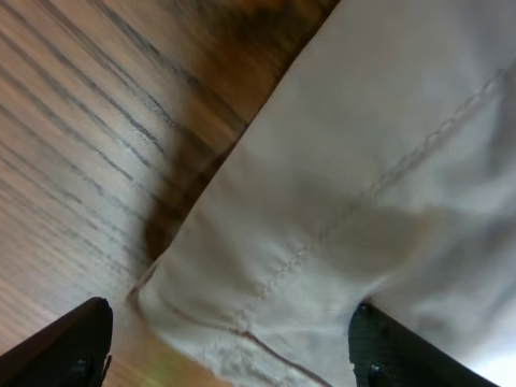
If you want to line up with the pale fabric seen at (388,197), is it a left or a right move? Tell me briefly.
Measured against the claw, the pale fabric seen at (388,197) lies right.
